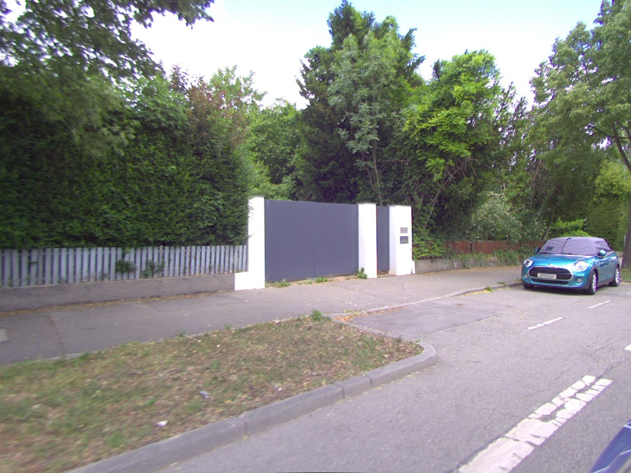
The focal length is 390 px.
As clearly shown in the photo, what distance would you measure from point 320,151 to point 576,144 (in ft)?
34.8

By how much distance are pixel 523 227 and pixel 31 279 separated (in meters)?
19.6

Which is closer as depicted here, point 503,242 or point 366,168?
point 366,168

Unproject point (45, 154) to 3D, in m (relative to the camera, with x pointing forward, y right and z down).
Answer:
(6.31, -4.29, -1.26)

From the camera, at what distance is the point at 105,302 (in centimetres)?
695

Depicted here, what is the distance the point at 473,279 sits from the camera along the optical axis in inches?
452

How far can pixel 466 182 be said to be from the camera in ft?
40.8

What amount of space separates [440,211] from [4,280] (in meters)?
11.9

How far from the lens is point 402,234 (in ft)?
40.7

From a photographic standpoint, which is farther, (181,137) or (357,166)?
(357,166)

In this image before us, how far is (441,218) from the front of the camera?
45.7ft

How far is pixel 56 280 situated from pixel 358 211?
7.52 metres

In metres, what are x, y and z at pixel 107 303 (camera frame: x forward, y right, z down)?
(6.89, -3.62, 1.12)

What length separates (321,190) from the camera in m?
15.5

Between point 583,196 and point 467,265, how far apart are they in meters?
7.97

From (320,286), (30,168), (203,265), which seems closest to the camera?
(30,168)

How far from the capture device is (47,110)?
5.37 m

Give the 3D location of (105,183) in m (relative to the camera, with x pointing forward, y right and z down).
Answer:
(6.82, -3.63, -0.87)

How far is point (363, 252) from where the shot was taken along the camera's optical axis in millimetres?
11473

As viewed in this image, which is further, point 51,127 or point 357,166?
point 357,166

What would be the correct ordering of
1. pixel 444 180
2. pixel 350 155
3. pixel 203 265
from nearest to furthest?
pixel 203 265 < pixel 444 180 < pixel 350 155

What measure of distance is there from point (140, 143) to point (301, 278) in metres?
4.98

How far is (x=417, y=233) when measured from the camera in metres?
13.1
